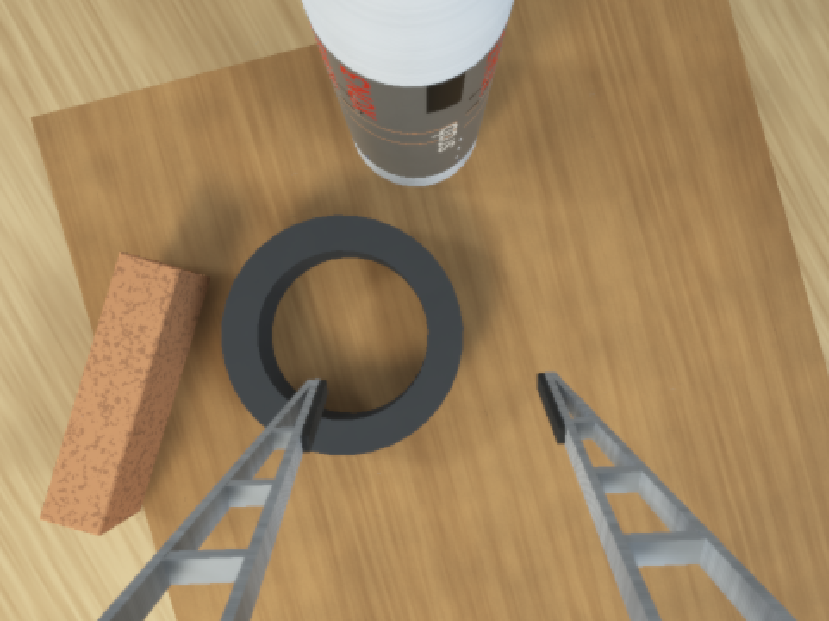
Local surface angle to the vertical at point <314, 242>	90°
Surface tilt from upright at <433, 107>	0°
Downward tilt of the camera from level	87°
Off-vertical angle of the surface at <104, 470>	90°
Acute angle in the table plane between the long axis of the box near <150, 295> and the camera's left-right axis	73°
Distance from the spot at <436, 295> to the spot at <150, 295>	5 in
